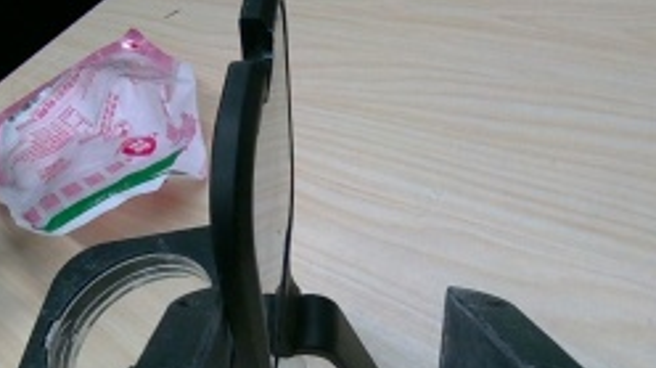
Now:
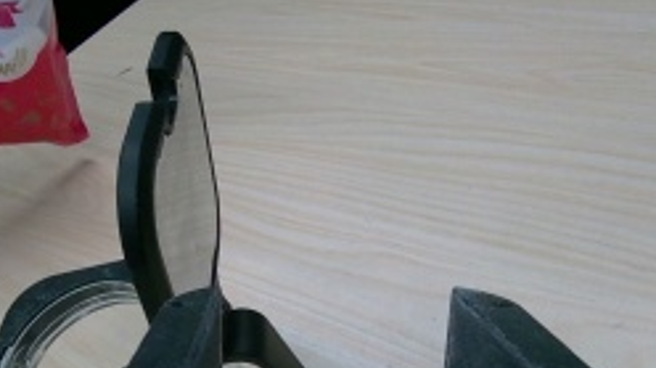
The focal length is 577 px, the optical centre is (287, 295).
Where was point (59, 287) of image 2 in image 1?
[109, 257]
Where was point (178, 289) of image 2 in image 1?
[262, 288]
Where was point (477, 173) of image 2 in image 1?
[563, 145]
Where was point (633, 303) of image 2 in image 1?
out of view
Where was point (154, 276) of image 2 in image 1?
[242, 278]
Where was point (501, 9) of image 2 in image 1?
out of view
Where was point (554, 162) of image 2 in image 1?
[653, 137]
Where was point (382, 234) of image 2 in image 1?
[453, 208]
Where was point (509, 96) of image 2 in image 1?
[602, 58]
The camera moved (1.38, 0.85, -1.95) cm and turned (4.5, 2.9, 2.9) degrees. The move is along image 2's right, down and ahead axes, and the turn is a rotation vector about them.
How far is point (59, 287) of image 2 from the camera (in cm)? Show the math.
Same point in image 1: (109, 257)
Lens distortion: small
With the camera's turn undone = (109, 257) rotated by (-4.5, -2.9, -2.9) degrees = (76, 312)
Parallax in y = 312 − 287 = 25 px
Pixels from centre = 312 − 295 = 17 px
Depth = (focal length × move down − pixels from centre × move ahead) / parallax = (577 × 0.85 − 17 × (-1.95)) / 25 = (490.45 − (-33.15)) / 25 = 523.6 / 25 = 20.9 cm
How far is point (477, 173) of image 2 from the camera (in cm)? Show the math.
Same point in image 1: (563, 145)
Lens distortion: small
With the camera's turn undone = (563, 145) rotated by (-4.5, -2.9, -2.9) degrees = (517, 183)
Parallax in x = 517 − 477 = 40 px
Pixels from centre = 517 − 287 = 230 px
Depth = (focal length × move right − pixels from centre × move ahead) / parallax = (577 × 1.38 − 230 × (-1.95)) / 40 = (796.26 − (-448.5)) / 40 = 1244.76 / 40 = 31.1 cm
